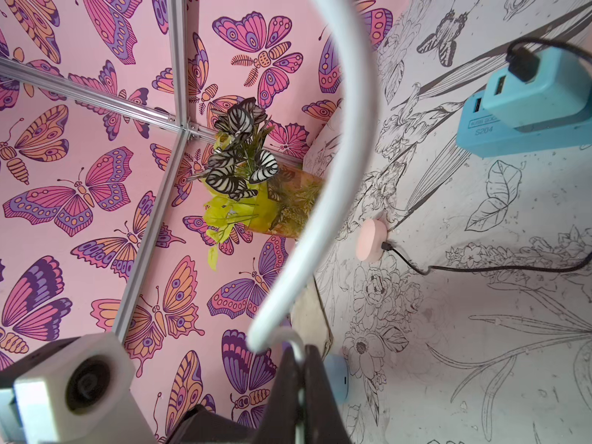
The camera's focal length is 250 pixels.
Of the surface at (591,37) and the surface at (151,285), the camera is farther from the surface at (151,285).
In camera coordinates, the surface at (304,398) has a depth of 75 mm.
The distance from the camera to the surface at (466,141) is 227 mm.
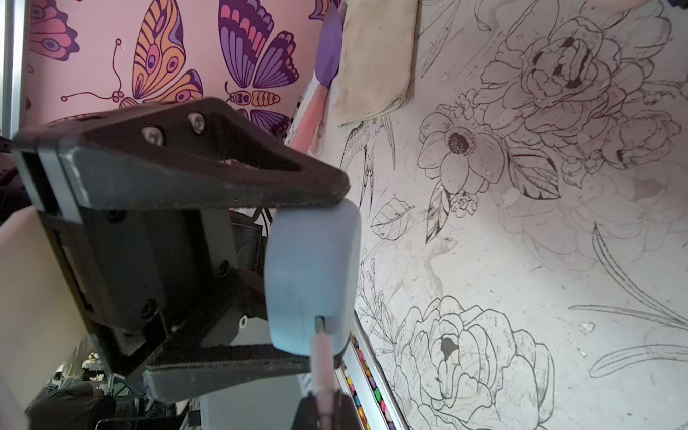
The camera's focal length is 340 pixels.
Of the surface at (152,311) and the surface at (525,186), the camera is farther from the surface at (525,186).
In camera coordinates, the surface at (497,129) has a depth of 266 mm.
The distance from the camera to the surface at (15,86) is 459 mm.
